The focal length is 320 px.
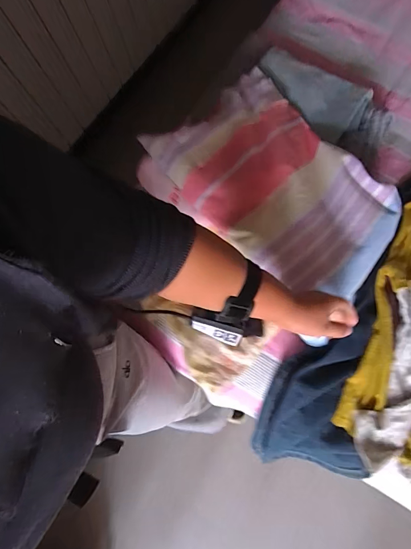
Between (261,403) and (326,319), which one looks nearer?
(326,319)

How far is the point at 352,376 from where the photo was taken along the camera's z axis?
0.534 metres

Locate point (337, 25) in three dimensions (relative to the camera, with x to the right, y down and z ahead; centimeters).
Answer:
(34.4, -64.7, 78.8)

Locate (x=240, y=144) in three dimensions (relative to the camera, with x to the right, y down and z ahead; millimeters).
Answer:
(61, -225, 538)

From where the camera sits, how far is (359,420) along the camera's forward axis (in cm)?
51.9

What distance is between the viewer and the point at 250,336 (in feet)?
1.862

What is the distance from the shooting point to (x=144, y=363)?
0.564 metres

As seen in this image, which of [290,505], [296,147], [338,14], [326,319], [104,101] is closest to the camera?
[326,319]

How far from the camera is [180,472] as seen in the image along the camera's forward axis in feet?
3.663

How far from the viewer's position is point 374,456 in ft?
1.638

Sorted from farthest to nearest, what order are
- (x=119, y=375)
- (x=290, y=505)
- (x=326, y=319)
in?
(x=290, y=505) > (x=119, y=375) > (x=326, y=319)

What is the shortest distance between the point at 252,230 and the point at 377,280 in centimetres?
24.9

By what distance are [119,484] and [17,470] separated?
1.039 metres

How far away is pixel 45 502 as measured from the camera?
0.244 m

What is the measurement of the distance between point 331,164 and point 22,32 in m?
0.857

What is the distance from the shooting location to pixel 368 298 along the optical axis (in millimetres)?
541

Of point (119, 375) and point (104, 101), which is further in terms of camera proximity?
point (104, 101)

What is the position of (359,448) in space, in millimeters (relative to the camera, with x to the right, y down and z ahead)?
(248, 276, 505)

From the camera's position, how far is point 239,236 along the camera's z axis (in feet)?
1.651

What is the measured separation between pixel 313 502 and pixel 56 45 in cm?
159.4

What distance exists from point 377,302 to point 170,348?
0.391 m

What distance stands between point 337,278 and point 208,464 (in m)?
0.925

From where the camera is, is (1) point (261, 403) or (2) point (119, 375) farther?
(1) point (261, 403)
